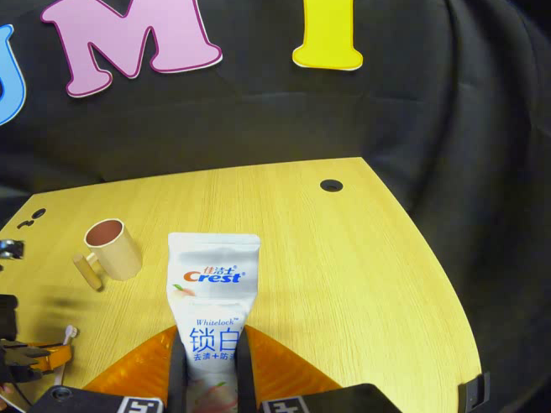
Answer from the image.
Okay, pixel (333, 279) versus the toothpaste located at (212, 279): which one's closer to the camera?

It's the toothpaste located at (212, 279).

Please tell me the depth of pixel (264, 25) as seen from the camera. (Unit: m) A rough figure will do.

Roughly 0.47 meters.

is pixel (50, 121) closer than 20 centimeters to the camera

no

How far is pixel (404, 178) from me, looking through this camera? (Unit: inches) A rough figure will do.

Approximately 31 inches.

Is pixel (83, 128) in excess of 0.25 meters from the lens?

yes

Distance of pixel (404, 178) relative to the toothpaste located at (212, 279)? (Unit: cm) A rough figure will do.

It's about 81 centimeters.

